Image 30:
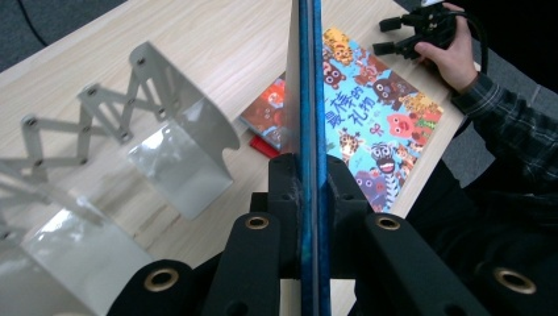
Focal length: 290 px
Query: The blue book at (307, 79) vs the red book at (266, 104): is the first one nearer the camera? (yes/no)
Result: Yes
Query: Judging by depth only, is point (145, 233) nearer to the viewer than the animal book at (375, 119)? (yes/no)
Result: Yes
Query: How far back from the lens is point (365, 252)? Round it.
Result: Roughly 3 in
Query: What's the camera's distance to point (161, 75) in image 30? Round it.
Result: Roughly 13 in
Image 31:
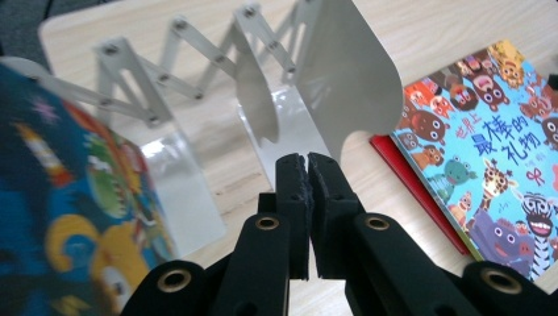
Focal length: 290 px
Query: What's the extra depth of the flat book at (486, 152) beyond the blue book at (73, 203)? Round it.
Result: Roughly 8 in
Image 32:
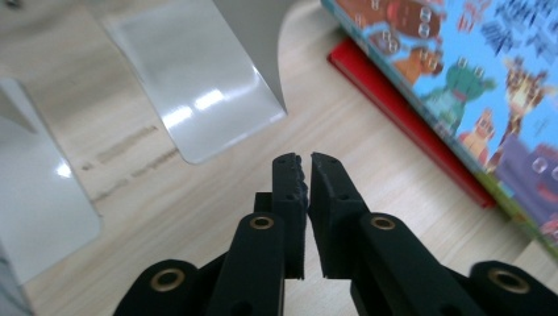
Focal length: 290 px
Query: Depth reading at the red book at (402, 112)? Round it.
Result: Roughly 9 in
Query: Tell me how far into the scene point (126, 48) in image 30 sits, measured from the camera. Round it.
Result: Roughly 18 in
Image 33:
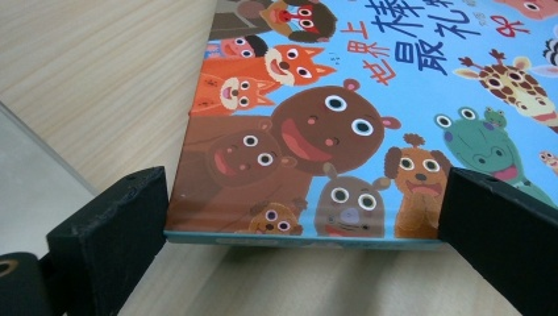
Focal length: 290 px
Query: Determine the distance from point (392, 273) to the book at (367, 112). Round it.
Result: Roughly 3 in
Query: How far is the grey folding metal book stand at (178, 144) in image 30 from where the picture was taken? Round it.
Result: Roughly 17 in
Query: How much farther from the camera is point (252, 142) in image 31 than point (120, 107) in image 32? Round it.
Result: 6 in
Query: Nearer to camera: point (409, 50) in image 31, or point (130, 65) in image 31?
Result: Point (130, 65) in image 31
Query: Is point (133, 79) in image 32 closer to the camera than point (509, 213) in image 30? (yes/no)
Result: Yes
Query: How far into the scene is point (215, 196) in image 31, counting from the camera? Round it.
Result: Roughly 13 in
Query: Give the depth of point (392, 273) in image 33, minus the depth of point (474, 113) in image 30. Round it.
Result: -16 in
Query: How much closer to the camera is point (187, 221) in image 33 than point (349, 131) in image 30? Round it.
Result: 14 in
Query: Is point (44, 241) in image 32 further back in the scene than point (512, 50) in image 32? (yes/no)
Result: No
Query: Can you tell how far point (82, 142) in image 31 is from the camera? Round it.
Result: Roughly 8 in
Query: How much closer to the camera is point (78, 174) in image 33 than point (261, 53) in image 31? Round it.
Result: 6 in
